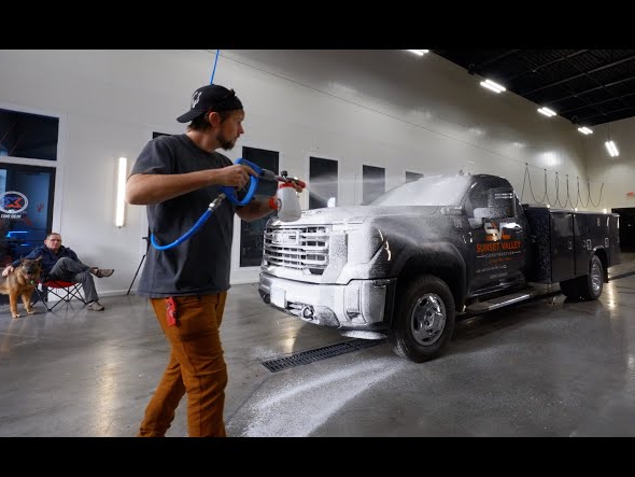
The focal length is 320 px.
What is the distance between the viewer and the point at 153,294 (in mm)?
1310

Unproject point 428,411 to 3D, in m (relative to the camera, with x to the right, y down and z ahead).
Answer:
(0.70, 1.09, 2.02)

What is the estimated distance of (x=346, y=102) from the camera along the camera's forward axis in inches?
356

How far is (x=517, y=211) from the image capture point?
401 centimetres

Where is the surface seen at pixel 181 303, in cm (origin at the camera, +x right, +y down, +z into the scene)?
(-55, 26, 131)

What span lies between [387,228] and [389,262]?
0.27 m

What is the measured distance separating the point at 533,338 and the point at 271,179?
346cm

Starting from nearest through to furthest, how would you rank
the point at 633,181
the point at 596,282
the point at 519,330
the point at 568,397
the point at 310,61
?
the point at 568,397
the point at 519,330
the point at 596,282
the point at 310,61
the point at 633,181

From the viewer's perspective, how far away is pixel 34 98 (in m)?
5.39

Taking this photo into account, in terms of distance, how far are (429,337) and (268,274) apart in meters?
1.67

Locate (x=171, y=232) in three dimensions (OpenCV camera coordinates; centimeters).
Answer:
(-60, -3, 134)

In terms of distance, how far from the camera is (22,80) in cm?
529

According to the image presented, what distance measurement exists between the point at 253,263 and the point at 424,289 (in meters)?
5.45

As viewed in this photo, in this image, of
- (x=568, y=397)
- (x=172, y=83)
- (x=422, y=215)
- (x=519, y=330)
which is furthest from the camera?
(x=172, y=83)

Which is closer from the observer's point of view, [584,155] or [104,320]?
[104,320]

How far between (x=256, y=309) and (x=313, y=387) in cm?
272

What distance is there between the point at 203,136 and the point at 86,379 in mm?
2322

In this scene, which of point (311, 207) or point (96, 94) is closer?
point (96, 94)

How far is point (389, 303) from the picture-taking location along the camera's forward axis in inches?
99.5

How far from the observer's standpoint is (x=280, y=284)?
301cm

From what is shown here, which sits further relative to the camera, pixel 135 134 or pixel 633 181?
pixel 633 181

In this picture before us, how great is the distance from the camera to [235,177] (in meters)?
1.31

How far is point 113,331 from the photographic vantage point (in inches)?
151
